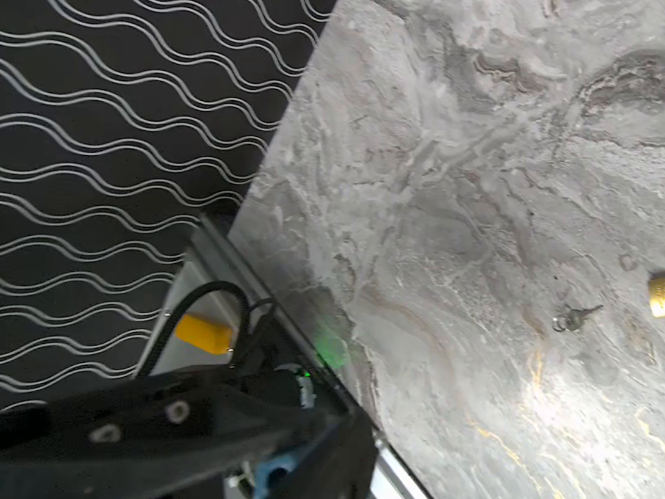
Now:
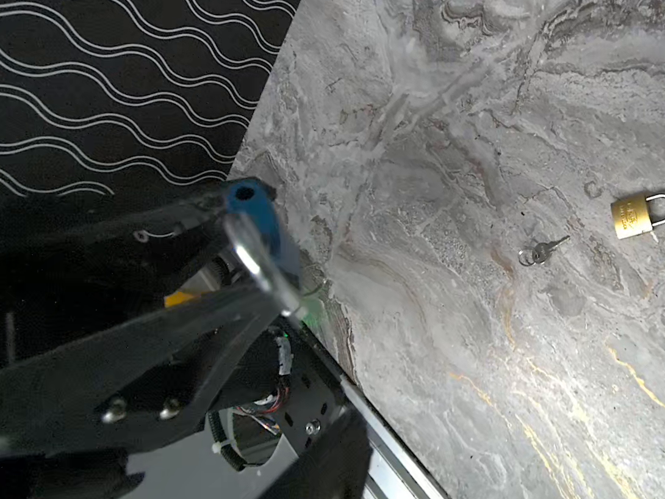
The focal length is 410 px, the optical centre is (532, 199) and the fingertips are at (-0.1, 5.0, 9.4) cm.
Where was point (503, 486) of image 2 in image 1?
out of view
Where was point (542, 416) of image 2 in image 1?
[572, 481]
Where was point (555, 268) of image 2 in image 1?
[587, 336]
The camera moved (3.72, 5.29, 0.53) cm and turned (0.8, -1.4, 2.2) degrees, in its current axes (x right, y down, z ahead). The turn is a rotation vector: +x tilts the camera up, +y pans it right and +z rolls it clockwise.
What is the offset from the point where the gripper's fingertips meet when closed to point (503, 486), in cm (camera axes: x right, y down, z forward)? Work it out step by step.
In image 1: out of view, so can't triangulate
Estimated depth ~ 29.8 cm
Right of the camera ~ -2.1 cm
Down from the camera ~ 19.6 cm
Offset = (right, down, depth) - fingertips = (-2.1, 19.6, 29.8) - (-0.1, 5.0, 9.4) = (-2.0, 14.6, 20.4) cm
Would the fingertips close on that exact spot? no
